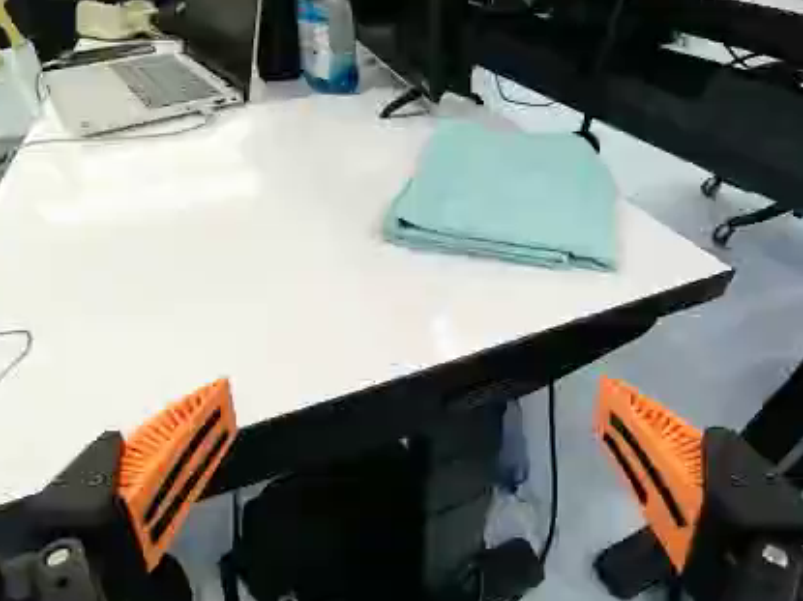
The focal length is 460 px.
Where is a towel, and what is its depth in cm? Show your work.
Position in the image: (509, 194)
Endpoints: (408, 181), (613, 207)
Span in pixels = sqrt((613 - 408)^2 + (207 - 181)^2) = 207 px
Real span ≈ 18.9 cm
Distance = focal length * real span / span in pixels = 460 * 18.9 / 207 = 42.0 cm
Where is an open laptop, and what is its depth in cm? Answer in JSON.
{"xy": [161, 80], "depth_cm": 70.5}
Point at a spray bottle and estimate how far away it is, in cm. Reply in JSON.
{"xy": [327, 31], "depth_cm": 65.0}
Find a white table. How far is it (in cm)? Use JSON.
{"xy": [217, 271], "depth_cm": 36.2}
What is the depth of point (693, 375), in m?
1.263
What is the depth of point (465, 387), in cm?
30.7
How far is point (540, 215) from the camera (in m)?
0.401
